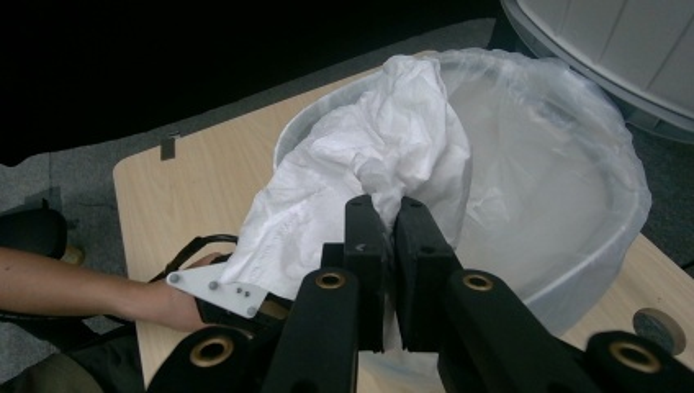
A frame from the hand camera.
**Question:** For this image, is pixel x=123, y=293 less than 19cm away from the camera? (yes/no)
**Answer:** No.

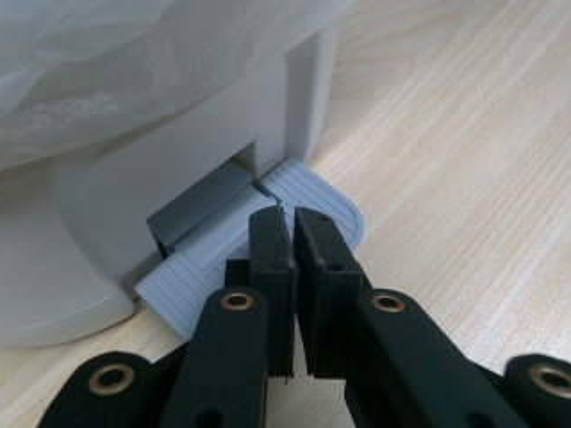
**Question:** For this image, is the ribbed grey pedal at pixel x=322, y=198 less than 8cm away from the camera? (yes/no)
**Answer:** No.

